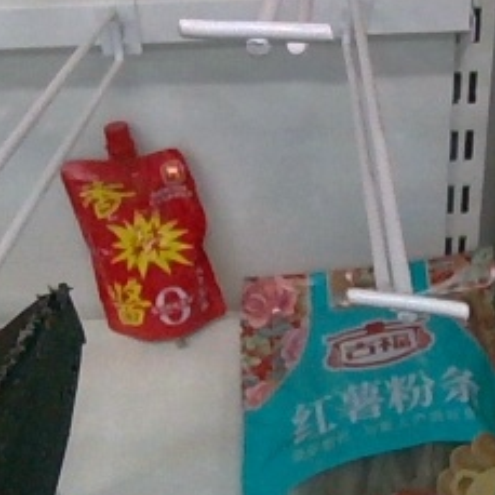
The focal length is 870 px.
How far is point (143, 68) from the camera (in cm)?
58.9
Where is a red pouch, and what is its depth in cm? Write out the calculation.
Position in the image: (139, 208)
Edges: (89, 249), (202, 212)
Size in the image = √((202 - 89)² + (249 - 212)²) = 119 px
Physical size ≈ 8.8 cm
Distance = focal length · physical size / size in the image = 870 · 8.8 / 119 = 64.3 cm
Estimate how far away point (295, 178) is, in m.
0.650
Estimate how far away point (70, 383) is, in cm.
9.8
